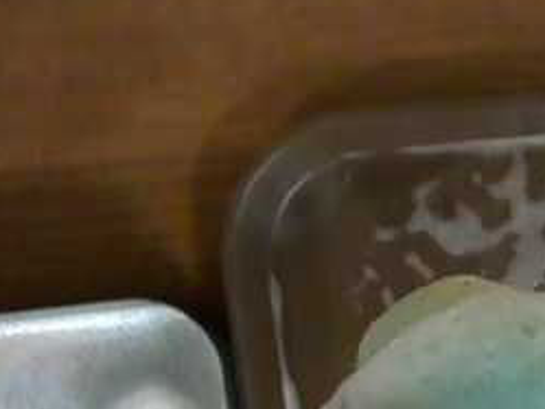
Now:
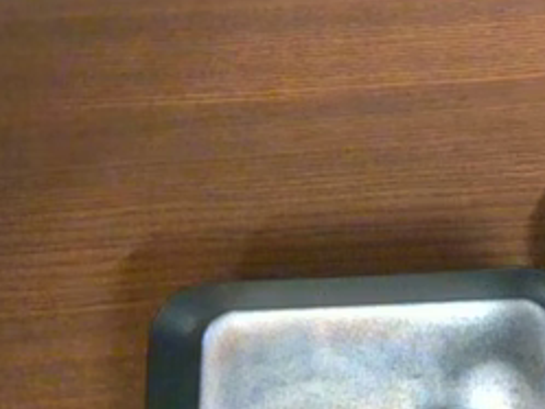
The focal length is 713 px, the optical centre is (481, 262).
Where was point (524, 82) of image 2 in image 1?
out of view
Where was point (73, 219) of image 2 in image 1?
out of view
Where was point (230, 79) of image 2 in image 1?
out of view
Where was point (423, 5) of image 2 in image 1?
out of view
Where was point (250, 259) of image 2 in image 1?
out of view
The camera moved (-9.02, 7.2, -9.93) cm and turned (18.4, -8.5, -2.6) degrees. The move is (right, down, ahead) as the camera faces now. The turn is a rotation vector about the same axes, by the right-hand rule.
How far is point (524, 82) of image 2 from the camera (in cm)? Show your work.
Same point in image 1: out of view, so can't triangulate
Depth ~ 37.3 cm
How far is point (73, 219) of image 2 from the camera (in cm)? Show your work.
Same point in image 1: out of view, so can't triangulate
Depth ~ 36.6 cm
